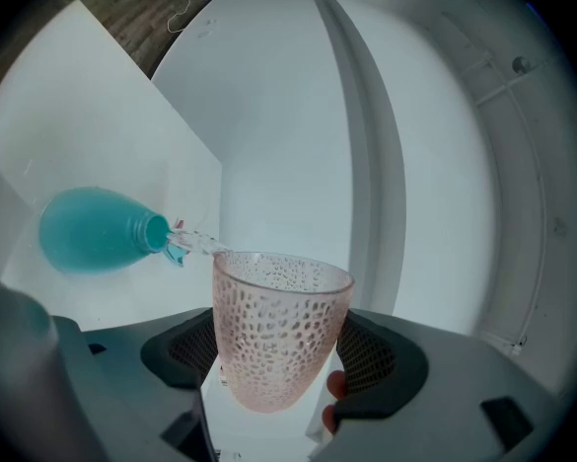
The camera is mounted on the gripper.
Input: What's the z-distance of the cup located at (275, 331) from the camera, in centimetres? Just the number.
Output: 5.1
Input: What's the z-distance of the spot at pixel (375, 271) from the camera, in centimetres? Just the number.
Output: 63.9
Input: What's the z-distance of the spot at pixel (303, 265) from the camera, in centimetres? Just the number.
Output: 10.3
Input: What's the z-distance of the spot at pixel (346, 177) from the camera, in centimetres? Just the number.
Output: 62.3
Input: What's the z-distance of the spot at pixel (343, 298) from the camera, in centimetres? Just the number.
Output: 6.3
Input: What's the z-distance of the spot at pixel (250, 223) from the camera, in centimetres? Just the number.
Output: 59.2
